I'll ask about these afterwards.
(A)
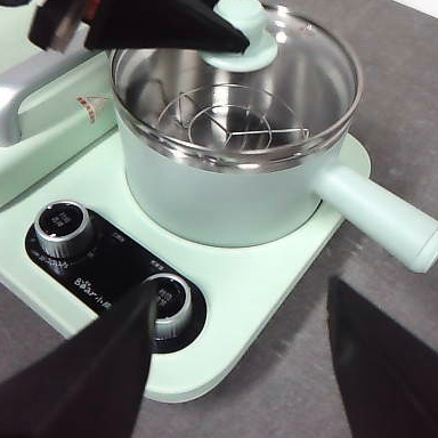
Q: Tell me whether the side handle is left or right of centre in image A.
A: right
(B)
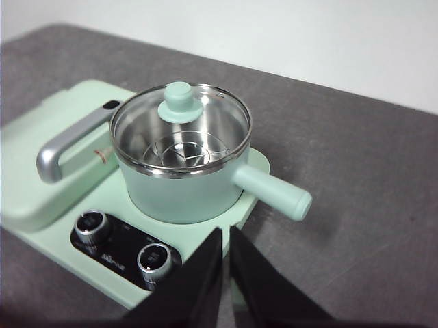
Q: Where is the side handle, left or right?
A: left
